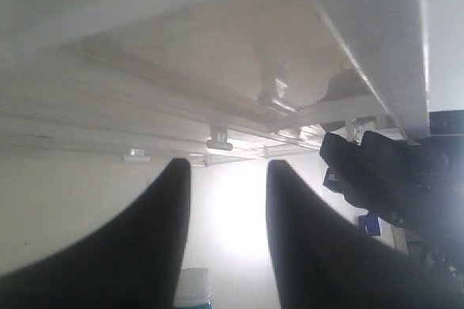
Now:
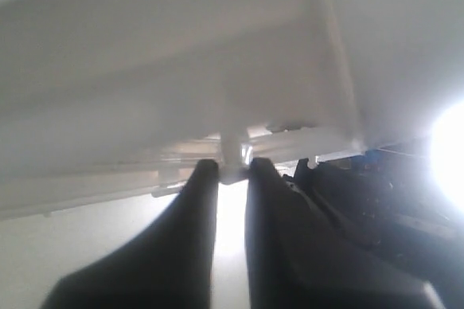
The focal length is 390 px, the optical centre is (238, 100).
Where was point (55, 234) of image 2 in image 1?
[123, 185]
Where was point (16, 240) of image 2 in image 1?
[93, 182]
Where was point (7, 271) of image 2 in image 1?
[85, 206]
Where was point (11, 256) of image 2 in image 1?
[89, 194]
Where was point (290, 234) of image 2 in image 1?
on the gripper
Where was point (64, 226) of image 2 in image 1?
[130, 180]
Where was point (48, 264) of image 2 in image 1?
[116, 208]
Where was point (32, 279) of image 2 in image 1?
[103, 217]
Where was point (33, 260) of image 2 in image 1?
[104, 202]
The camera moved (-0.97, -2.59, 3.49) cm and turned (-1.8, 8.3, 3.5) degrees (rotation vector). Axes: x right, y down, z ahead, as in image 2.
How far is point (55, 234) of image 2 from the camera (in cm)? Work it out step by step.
In image 1: (123, 185)
Lens distortion: small
Corrected for the turn = (123, 185) rotated by (1.8, -8.3, -3.5) degrees = (65, 185)
Disparity in y = 185 - 234 = -49 px
Pixels from centre = 185 - 100 = 85 px
Depth = (focal length * move down - pixels from centre * move ahead) / disparity = (390 * (-2.59) - 85 * 3.49) / (-49) = (-1010.1 - 296.65) / (-49) = -1306.75 / (-49) = 26.7 cm
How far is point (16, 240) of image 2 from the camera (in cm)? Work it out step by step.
In image 1: (93, 182)
Lens distortion: small
Corrected for the turn = (93, 182) rotated by (1.8, -8.3, -3.5) degrees = (31, 185)
Disparity in y = 185 - 240 = -55 px
Pixels from centre = 185 - 100 = 85 px
Depth = (focal length * move down - pixels from centre * move ahead) / disparity = (390 * (-2.59) - 85 * 3.49) / (-55) = (-1010.1 - 296.65) / (-55) = -1306.75 / (-55) = 23.8 cm
